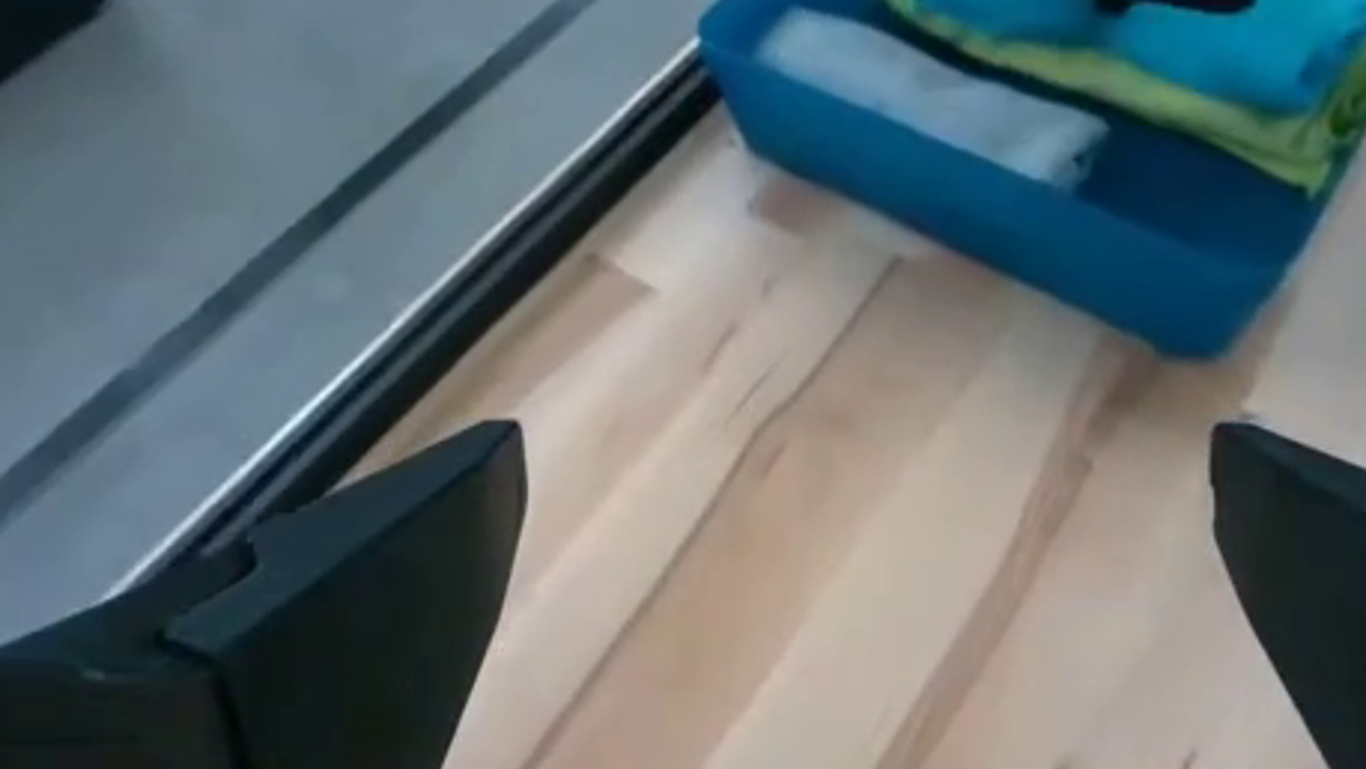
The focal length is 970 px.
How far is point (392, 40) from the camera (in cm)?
193.8
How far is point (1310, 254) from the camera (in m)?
0.38
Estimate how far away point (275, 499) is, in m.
0.36
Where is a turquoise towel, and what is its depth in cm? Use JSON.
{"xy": [1266, 58], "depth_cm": 36.1}
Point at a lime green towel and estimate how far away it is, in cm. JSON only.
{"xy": [1286, 147], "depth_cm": 37.7}
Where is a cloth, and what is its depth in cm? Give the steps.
Position in the image: (1033, 135)
Opposite edges: (771, 31), (1090, 157)
Apparent size = √((1090 − 771)² + (157 − 31)²) = 343 px
Physical size ≈ 14.8 cm
Depth = focal length × physical size / apparent size = 970 × 14.8 / 343 = 41.9 cm
